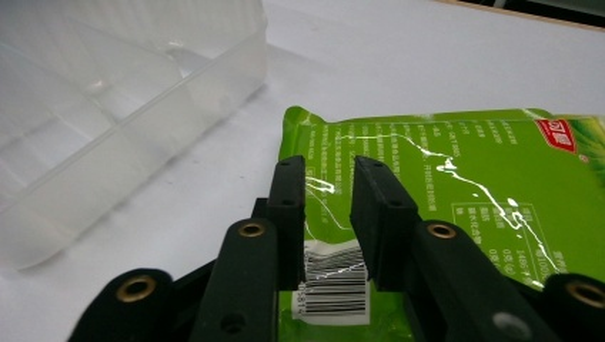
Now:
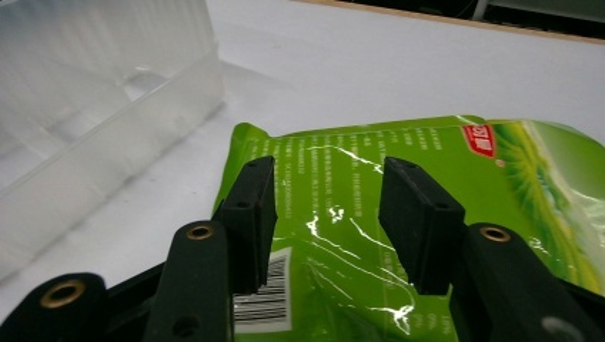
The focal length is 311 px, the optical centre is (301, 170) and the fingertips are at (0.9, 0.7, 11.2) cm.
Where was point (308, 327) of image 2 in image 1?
[390, 321]
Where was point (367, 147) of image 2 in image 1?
[437, 138]
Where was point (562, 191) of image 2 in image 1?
out of view
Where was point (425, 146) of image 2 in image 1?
[500, 139]
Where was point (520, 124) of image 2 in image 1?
[596, 121]
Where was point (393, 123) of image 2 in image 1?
[458, 113]
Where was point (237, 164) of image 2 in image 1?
[291, 149]
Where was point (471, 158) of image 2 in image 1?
[551, 153]
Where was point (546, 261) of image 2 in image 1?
out of view
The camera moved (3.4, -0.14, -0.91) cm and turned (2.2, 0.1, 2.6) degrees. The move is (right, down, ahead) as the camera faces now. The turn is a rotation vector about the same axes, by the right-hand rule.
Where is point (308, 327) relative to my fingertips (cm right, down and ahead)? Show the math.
Match in image 1: (390, 321)
Lens distortion: small
Corrected for the turn = (390, 321) rotated by (-2.2, -0.1, -2.6) degrees = (398, 332)
Parallax in x = 398 - 308 = 90 px
Pixels from centre = 398 - 301 = 97 px
Depth = (focal length * move right - pixels from centre * move ahead) / parallax = (311 * 3.4 - 97 * (-0.91)) / 90 = (1057.4 - (-88.27)) / 90 = 1145.67 / 90 = 12.7 cm
Right of the camera = (x - centre x) * depth / focal length = (308 - 301) * 12.7 / 311 = 0.3 cm
Down from the camera = (y - centre y) * depth / focal length = (327 - 170) * 12.7 / 311 = 6.4 cm
Offset = (right, down, depth) - fingertips = (0.3, 6.4, 12.7) - (0.9, 0.7, 11.2) = (-0.6, 5.7, 1.5) cm
Between the fingers? no
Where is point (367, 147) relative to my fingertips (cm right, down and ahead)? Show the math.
Match in image 1: (437, 138)
Lens distortion: small
Corrected for the turn = (437, 138) rotated by (-2.2, -0.1, -2.6) degrees = (435, 144)
Parallax in x = 435 - 367 = 68 px
Pixels from centre = 435 - 301 = 134 px
Depth = (focal length * move right - pixels from centre * move ahead) / parallax = (311 * 3.4 - 134 * (-0.91)) / 68 = (1057.4 - (-121.94)) / 68 = 1179.34 / 68 = 17.3 cm
Right of the camera = (x - centre x) * depth / focal length = (367 - 301) * 17.3 / 311 = 3.7 cm
Down from the camera = (y - centre y) * depth / focal length = (147 - 170) * 17.3 / 311 = -1.3 cm
Offset = (right, down, depth) - fingertips = (3.7, -1.3, 17.3) - (0.9, 0.7, 11.2) = (2.8, -2.0, 6.1) cm
Between the fingers? no
